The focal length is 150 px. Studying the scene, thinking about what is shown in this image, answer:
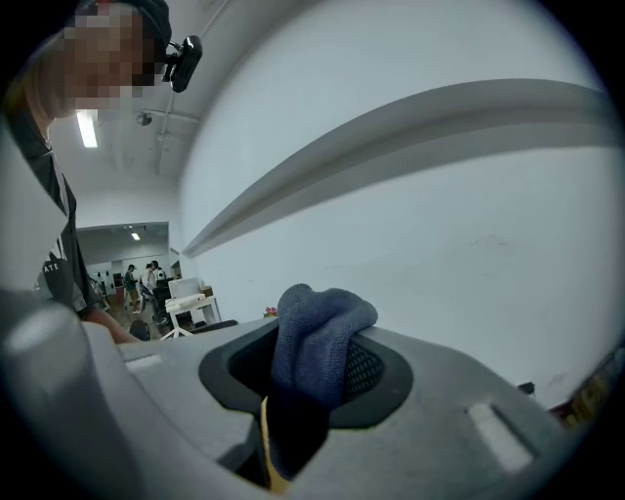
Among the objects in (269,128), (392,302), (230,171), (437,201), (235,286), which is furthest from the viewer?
(235,286)

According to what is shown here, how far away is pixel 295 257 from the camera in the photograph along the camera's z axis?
29.51 inches

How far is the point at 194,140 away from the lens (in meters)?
1.435

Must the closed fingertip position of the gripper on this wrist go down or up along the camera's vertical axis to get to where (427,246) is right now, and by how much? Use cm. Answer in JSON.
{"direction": "up", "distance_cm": 5.7}

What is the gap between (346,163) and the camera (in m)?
0.536

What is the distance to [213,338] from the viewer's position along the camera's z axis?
63mm

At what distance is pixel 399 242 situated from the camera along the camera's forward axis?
1.488ft

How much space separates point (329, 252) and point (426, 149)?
1.729ft

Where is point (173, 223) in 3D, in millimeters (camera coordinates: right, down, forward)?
(-2660, -479, 2253)

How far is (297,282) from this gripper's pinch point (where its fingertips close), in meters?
0.668

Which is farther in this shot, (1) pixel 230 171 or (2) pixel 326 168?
(1) pixel 230 171

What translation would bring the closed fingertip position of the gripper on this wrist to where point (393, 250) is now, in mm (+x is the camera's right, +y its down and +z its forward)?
(293, -43, 363)

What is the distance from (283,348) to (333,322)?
0.035 metres

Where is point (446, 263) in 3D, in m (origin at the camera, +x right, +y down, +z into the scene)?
(0.430, 0.049, 0.366)

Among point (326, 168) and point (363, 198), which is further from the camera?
point (326, 168)

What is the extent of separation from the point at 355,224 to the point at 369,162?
238 mm

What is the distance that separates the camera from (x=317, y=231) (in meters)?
0.652

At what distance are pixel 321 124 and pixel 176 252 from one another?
11.383 ft

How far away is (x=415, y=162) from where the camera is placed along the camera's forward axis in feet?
1.271

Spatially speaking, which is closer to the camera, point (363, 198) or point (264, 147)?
point (363, 198)

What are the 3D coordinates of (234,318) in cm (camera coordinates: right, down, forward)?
(-79.1, 75.2, 137.5)

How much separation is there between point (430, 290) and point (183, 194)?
2.980m

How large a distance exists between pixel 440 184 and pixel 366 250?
0.339 meters

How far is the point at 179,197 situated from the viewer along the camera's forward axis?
2.103 m

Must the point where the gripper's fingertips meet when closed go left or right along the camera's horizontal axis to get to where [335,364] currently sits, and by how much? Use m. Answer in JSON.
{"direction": "right", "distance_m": 0.023}

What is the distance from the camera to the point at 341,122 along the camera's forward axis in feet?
1.182

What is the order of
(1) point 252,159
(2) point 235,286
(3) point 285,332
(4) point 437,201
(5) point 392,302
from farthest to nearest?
(2) point 235,286 > (1) point 252,159 > (5) point 392,302 > (4) point 437,201 > (3) point 285,332
